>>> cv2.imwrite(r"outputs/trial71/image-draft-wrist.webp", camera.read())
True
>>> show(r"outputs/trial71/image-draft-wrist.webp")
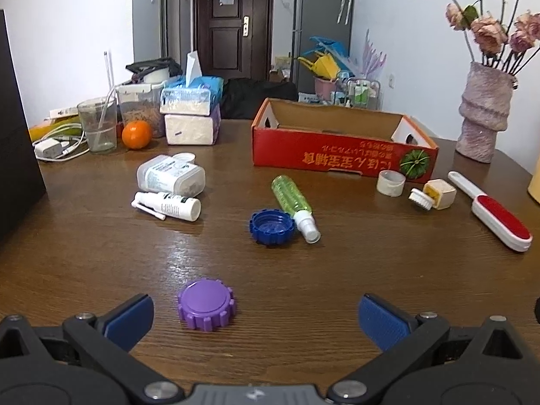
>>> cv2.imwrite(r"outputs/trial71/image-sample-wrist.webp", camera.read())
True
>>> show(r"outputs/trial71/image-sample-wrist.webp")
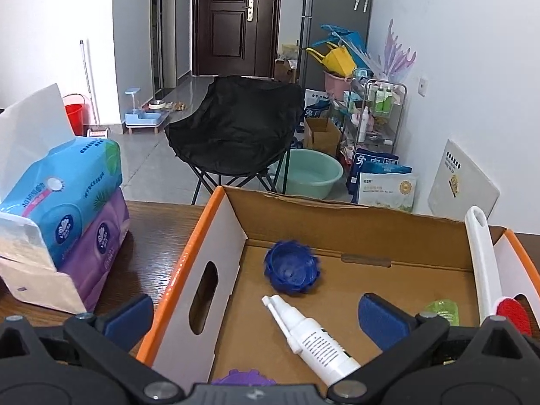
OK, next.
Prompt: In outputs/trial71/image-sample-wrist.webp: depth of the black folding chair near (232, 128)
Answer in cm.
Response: The depth at the black folding chair near (232, 128) is 148 cm.

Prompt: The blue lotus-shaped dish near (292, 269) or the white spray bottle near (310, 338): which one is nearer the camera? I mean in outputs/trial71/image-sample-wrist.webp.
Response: Of the blue lotus-shaped dish near (292, 269) and the white spray bottle near (310, 338), the shallower in depth is the white spray bottle.

